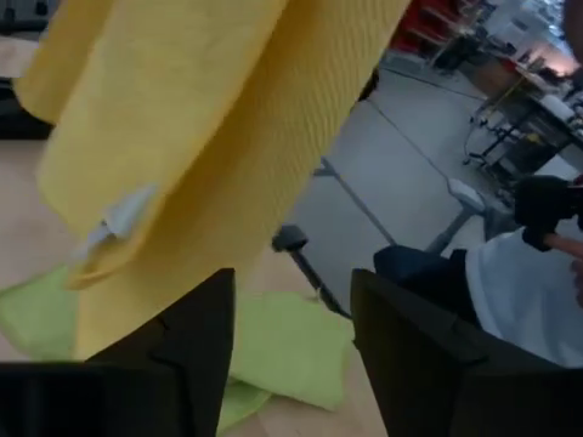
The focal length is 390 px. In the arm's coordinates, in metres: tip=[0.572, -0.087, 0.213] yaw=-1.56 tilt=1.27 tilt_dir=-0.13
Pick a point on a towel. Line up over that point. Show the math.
Towel: pixel (293, 338)
Spot straight below the gripper: below the picture
Gap right in the picture ~ 0.104 m
Gap up in the picture ~ 0.134 m
Picture right, in the arm's axes = (cos(yaw), sin(yaw)) = (cos(-1.56), sin(-1.56)) = (0.011, -1.000)
Picture up, in the arm's axes = (-sin(yaw), cos(yaw)) = (1.000, 0.011)
Move = gap right * picture right + gap up * picture up = 0.104 * (0.011, -1.000) + 0.134 * (1.000, 0.011) = (0.135, -0.103) m
New position = tip + move = (0.572, -0.087) + (0.135, -0.103) = (0.707, -0.190) m
Length of the move = sqrt(0.135**2 + (-0.103)**2) = 0.170 m
Lined up already (within 0.02 m)? 0.170 >= 0.02, so no
